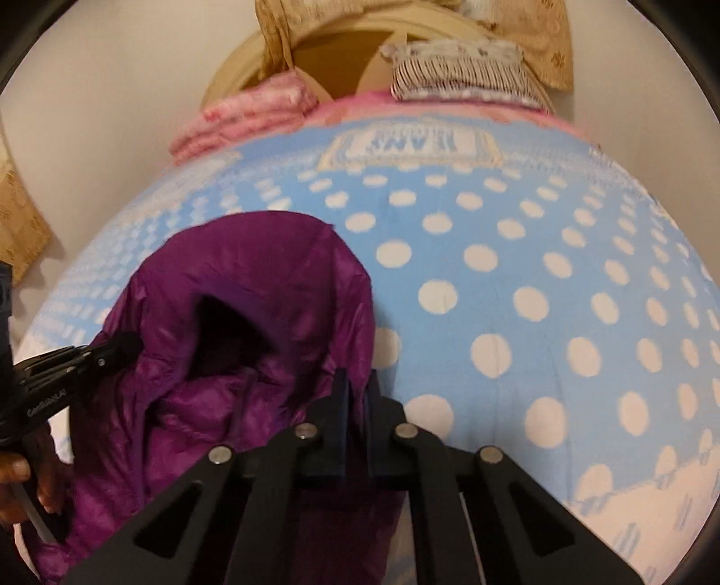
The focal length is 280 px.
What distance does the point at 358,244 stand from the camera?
23.8 cm

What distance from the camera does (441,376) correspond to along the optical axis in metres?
0.148

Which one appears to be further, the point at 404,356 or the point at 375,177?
the point at 375,177

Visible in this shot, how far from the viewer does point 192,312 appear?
137mm

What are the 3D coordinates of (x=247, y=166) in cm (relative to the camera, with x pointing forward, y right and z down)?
(48.7, -21.2, -29.0)

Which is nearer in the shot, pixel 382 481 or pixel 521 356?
pixel 382 481

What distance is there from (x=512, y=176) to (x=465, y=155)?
9.2cm

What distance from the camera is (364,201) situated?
28.6cm

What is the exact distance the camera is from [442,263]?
0.205 metres

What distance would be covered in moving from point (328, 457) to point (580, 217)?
332 millimetres

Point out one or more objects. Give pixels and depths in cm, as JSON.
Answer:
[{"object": "jacket", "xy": [252, 288], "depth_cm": 13.3}, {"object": "bedspread", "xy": [518, 293], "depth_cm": 17.4}]

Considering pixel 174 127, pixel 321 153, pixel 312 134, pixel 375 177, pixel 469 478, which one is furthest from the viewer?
pixel 174 127

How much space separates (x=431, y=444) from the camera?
7.0 centimetres

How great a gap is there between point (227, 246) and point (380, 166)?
0.286 m

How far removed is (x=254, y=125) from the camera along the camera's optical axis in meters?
0.757

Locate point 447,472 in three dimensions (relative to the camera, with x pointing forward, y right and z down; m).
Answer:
(0.059, 0.025, 0.042)

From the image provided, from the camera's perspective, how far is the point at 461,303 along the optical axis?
0.585 feet

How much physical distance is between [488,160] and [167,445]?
18.62 inches
